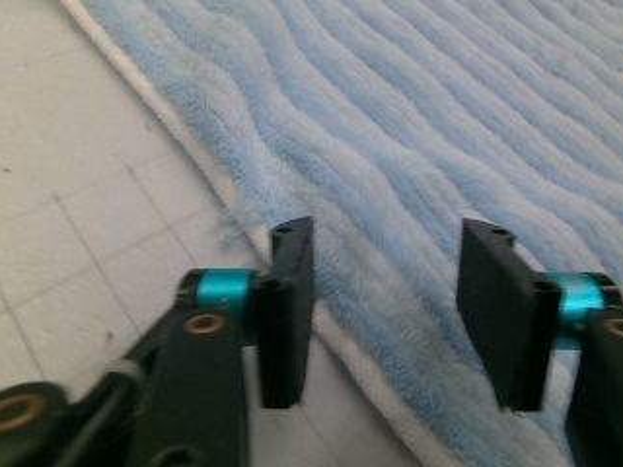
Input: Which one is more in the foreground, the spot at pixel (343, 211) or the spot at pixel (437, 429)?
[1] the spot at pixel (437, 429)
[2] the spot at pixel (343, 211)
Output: [1] the spot at pixel (437, 429)
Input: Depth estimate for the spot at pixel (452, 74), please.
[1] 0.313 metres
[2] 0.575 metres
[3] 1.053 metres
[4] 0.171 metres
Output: [4] 0.171 metres
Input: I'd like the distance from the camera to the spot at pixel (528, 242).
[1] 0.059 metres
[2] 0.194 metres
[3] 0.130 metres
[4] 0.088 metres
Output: [3] 0.130 metres
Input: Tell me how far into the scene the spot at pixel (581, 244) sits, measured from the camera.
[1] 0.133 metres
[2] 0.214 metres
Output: [1] 0.133 metres
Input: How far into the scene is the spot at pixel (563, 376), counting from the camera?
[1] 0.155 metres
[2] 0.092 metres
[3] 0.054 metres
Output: [2] 0.092 metres
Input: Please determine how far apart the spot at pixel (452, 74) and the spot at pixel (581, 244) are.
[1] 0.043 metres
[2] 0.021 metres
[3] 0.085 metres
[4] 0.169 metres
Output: [3] 0.085 metres
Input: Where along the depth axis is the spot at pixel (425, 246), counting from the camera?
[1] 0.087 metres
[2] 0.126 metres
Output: [2] 0.126 metres
